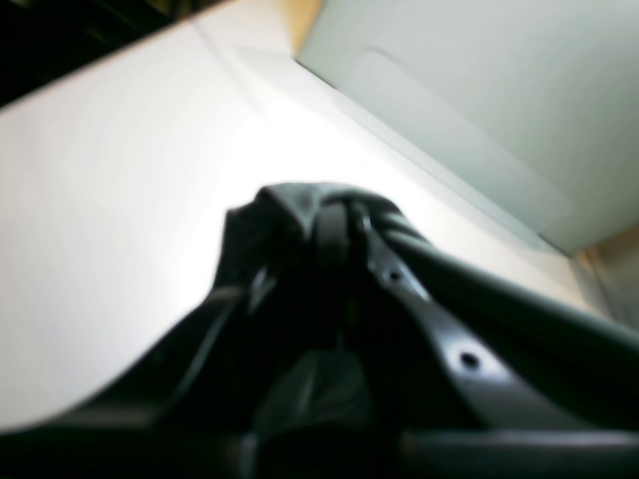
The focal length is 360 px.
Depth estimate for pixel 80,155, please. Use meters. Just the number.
0.355
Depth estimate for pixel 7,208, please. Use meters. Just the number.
0.294
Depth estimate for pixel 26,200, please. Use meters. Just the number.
0.305
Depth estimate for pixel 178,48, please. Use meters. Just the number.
0.538
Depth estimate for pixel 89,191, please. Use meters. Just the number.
0.337
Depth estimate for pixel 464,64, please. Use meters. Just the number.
0.633
